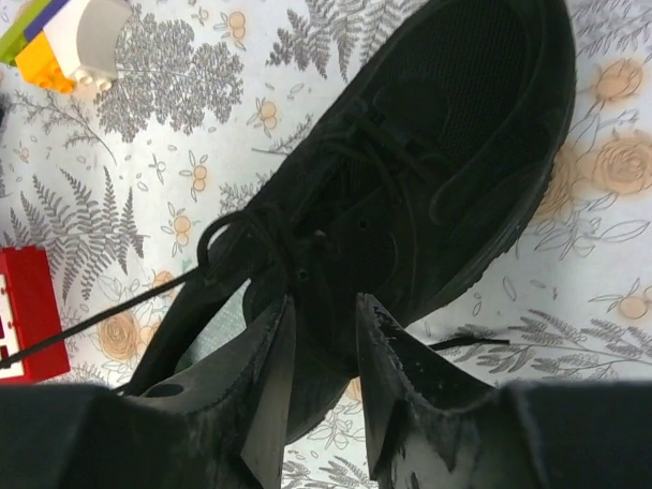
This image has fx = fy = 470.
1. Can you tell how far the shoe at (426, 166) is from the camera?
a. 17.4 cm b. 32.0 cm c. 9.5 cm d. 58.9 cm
a
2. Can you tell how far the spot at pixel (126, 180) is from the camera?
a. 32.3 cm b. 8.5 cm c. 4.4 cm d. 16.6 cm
a
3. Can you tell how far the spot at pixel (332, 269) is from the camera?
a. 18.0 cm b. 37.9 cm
a
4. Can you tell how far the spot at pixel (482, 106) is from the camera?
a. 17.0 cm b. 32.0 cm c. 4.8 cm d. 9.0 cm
a
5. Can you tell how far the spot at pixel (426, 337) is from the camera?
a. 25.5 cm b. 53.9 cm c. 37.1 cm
a
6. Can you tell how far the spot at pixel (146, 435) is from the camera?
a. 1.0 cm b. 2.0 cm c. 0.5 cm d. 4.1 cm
d
